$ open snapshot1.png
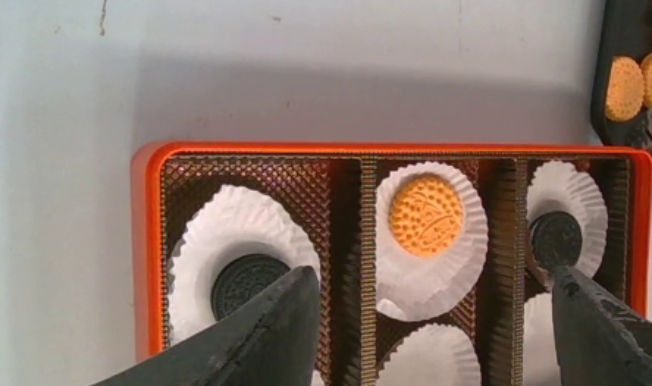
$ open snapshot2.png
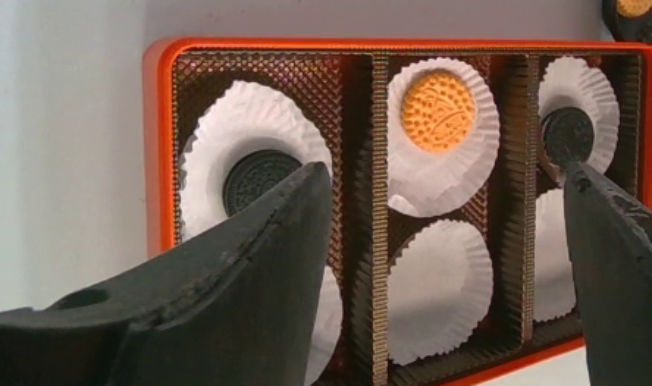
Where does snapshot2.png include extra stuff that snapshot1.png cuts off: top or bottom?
bottom
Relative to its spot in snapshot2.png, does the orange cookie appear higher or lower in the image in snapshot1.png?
lower
